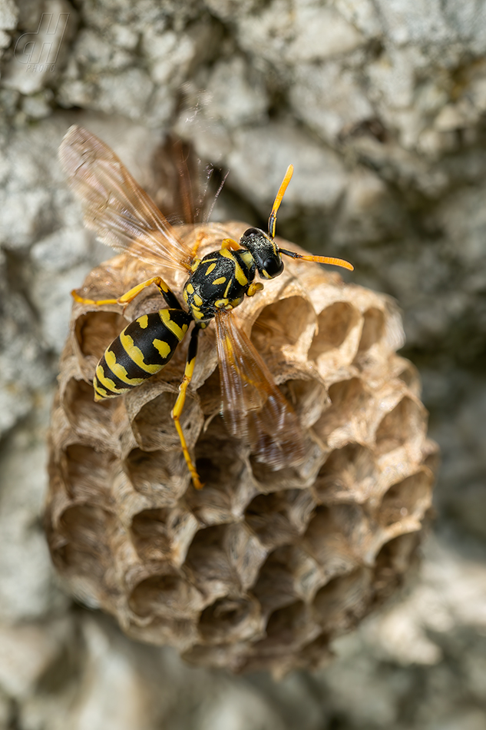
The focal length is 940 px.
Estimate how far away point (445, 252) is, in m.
0.081
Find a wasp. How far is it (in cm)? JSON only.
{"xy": [197, 310], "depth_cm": 6.1}
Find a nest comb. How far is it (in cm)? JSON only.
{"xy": [246, 509], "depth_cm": 6.4}
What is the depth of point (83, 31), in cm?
6.8
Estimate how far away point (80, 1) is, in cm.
6.7
